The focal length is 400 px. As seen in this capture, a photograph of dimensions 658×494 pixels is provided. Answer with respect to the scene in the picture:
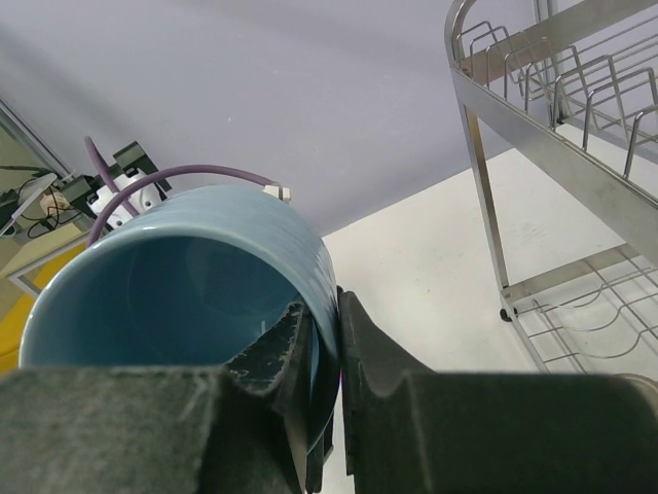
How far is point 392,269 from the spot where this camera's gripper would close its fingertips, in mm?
601

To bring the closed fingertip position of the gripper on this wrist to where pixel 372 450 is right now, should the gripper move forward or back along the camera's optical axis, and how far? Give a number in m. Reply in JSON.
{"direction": "back", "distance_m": 0.090}

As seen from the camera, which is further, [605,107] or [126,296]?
[605,107]

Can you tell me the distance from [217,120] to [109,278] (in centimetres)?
74.5

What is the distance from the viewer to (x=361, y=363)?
8.0 cm

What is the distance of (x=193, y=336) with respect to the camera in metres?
0.182

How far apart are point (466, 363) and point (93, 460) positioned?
1.842 feet

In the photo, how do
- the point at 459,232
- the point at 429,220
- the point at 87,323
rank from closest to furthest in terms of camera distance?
1. the point at 87,323
2. the point at 459,232
3. the point at 429,220

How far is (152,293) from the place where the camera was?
0.170m

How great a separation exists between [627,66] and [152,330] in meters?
0.829

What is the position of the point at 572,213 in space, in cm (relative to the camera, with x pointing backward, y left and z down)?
(-65.6, -39.9, -6.0)

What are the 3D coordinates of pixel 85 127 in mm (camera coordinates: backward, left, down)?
(-787, 486, -244)

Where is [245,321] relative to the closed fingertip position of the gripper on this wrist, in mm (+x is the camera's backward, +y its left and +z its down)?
(-40, 39, 16)

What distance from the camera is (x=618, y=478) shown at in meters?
0.029

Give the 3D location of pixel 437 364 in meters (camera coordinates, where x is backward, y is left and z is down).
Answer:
(-0.553, -0.148, 0.159)

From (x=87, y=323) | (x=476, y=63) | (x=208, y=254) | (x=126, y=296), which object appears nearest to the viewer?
(x=87, y=323)

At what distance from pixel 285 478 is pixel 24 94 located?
935 millimetres

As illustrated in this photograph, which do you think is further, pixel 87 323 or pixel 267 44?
pixel 267 44

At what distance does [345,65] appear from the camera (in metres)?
0.797

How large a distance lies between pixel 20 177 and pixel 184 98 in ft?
1.303

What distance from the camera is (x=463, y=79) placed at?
1.059 ft

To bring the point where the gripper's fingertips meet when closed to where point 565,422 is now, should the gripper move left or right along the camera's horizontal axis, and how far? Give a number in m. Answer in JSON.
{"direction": "right", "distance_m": 0.020}

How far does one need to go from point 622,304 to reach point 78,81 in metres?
0.955

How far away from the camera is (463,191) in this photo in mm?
828

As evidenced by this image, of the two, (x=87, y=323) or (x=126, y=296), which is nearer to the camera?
(x=87, y=323)

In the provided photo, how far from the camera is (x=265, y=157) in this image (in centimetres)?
87.9

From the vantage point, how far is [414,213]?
0.843m
